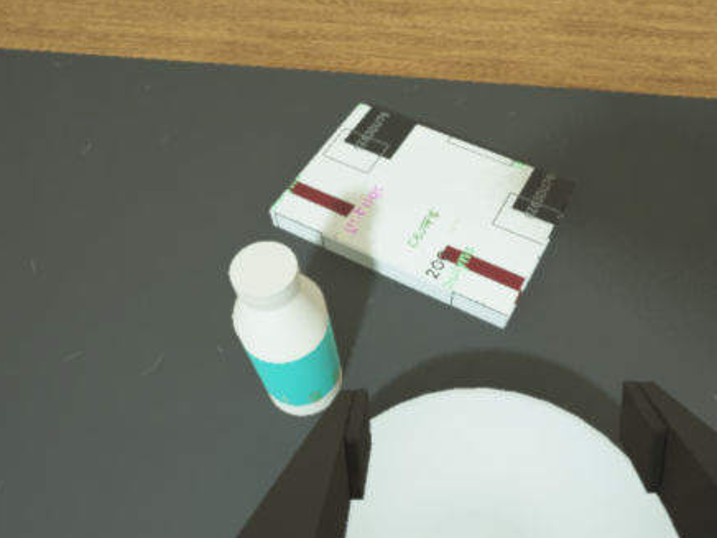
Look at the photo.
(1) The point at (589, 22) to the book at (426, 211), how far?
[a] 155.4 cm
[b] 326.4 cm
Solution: [a]
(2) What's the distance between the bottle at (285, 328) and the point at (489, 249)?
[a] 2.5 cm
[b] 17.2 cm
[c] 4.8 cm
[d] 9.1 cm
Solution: [b]
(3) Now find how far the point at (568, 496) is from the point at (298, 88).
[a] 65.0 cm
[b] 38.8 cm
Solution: [b]
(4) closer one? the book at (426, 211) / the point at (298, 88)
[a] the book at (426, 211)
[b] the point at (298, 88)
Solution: [a]
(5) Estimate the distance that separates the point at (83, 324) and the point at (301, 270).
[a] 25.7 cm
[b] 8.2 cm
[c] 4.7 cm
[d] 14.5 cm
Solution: [d]
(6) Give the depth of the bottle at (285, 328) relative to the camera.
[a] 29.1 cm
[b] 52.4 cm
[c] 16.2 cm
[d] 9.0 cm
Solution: [a]
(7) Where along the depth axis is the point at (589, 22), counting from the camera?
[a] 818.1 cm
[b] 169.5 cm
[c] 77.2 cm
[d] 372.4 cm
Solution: [b]
